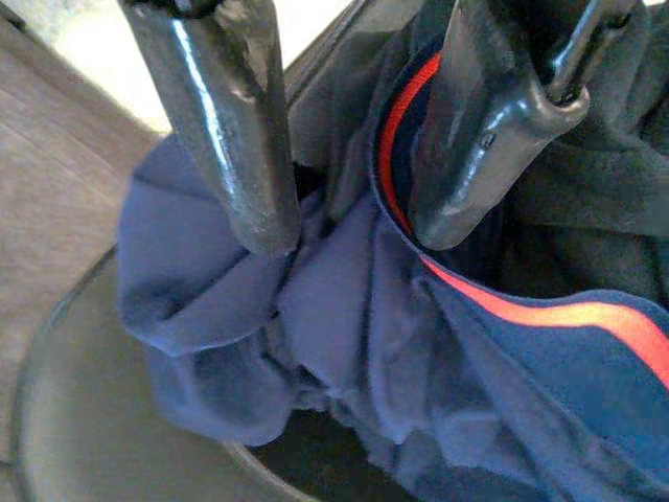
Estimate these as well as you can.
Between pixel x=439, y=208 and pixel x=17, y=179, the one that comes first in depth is pixel x=439, y=208.
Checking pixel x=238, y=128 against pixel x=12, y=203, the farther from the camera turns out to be pixel x=12, y=203.
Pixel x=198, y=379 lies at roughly 15.9 cm from the camera.
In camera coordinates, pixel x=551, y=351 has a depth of 11.8 cm.
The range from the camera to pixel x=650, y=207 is 10.3 cm.
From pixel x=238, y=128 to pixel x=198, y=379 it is 12.5 cm.
